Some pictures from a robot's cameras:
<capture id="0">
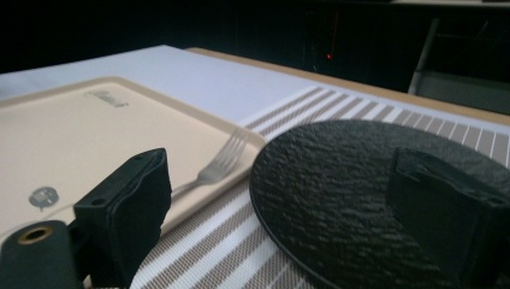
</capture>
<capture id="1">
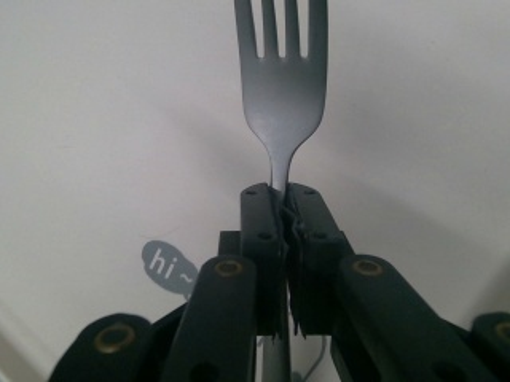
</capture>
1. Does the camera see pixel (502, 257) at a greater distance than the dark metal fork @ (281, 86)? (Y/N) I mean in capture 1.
Y
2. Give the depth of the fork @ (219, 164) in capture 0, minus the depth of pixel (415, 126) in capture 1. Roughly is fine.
11 centimeters
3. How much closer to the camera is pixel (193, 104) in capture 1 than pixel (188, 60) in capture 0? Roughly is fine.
44 centimeters
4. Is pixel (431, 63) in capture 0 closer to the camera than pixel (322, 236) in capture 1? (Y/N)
N
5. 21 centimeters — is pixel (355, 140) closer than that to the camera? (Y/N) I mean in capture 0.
N
